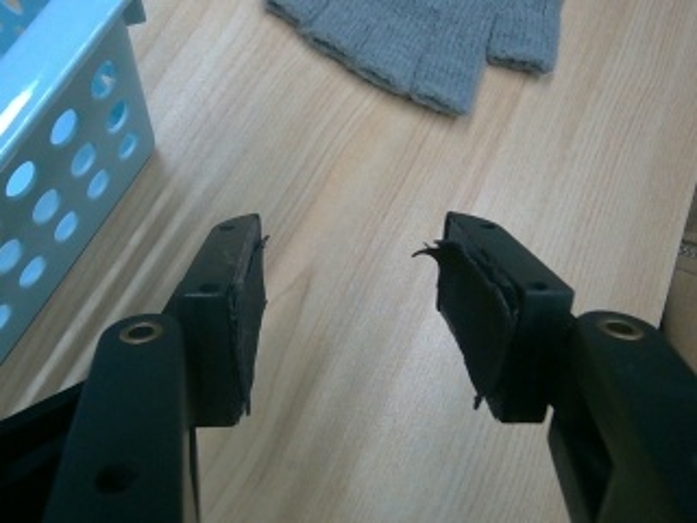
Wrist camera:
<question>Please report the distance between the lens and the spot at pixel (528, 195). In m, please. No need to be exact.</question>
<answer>approx. 0.19 m</answer>
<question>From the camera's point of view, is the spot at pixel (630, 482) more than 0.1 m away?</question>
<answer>no</answer>
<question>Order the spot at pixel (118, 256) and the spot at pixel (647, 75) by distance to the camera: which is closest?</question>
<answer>the spot at pixel (118, 256)</answer>
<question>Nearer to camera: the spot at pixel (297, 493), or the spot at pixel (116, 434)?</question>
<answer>the spot at pixel (116, 434)</answer>
